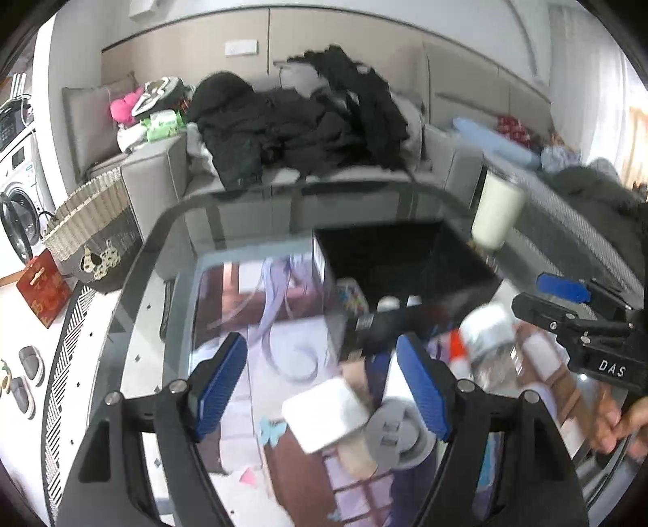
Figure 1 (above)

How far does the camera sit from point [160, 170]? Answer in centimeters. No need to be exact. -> approx. 57 cm
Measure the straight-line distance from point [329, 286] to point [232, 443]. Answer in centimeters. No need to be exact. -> approx. 16 cm
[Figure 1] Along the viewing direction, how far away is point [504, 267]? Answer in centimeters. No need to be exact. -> approx. 34 cm
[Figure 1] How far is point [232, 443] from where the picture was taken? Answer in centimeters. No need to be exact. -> approx. 16 cm
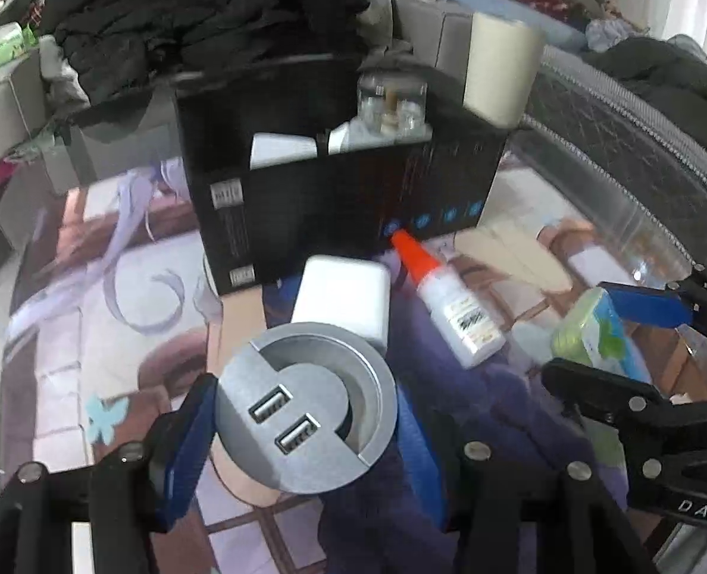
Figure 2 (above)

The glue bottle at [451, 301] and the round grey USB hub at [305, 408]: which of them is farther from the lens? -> the glue bottle
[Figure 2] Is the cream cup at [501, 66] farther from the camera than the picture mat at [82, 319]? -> yes
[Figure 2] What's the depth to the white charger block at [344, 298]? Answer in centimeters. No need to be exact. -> approx. 16 cm
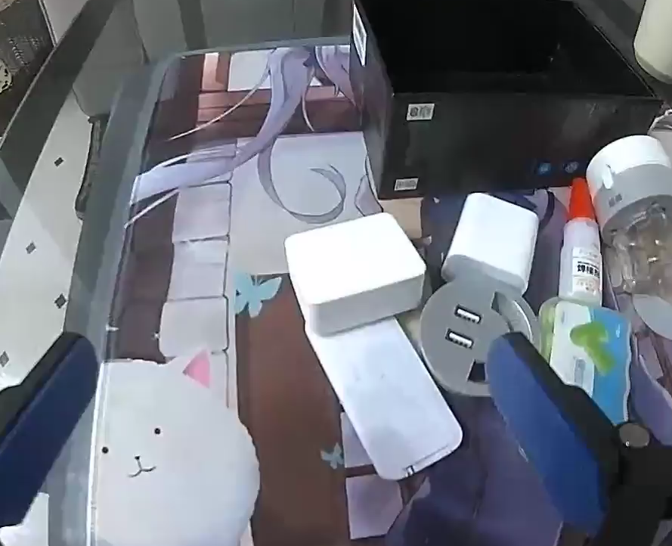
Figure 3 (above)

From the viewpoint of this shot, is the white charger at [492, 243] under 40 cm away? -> yes
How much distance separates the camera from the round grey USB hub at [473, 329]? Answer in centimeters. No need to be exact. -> approx. 20 cm
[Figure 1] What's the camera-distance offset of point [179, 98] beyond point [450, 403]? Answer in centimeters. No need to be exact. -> approx. 76 cm
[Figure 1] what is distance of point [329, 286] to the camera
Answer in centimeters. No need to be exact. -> approx. 22 cm
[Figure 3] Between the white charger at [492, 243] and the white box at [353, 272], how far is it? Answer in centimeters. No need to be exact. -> approx. 7 cm
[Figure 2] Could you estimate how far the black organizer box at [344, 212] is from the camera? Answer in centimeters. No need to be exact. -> approx. 18 cm
